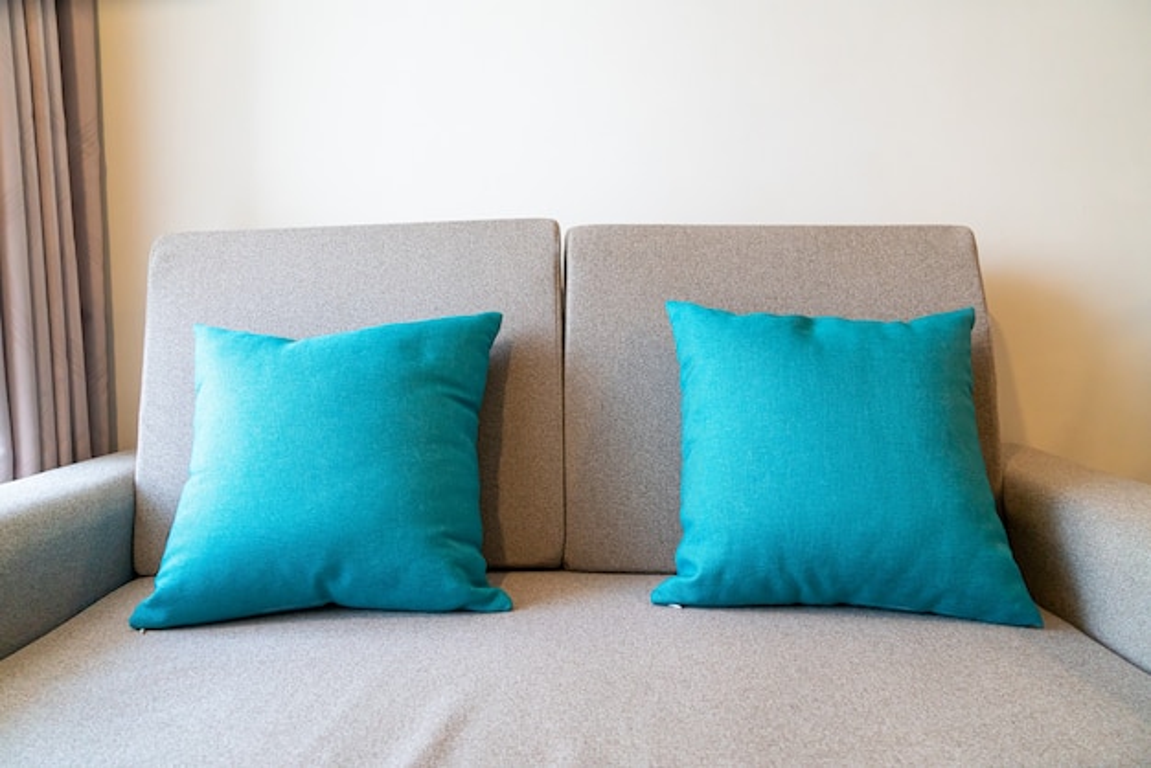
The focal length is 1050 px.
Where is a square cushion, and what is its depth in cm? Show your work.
Location: (837, 467)
Edge pixels: (668, 313), (1039, 618)
Size in the image = sqrt((1039 - 668)^2 + (618 - 313)^2) = 480 px
Actual size ≈ 59.7 cm
Distance from the camera = focal length * actual size / size in the image = 1050 * 59.7 / 480 = 130.6 cm
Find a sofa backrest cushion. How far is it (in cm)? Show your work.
Location: (352, 302)
Edge pixels: (146, 324), (558, 372)
Size in the image = sqrt((558 - 146)^2 + (372 - 324)^2) = 415 px
Actual size ≈ 60.3 cm
Distance from the camera = focal length * actual size / size in the image = 1050 * 60.3 / 415 = 152.6 cm
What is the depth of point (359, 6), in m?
1.79
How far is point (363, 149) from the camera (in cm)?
180.7
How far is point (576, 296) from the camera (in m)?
1.53
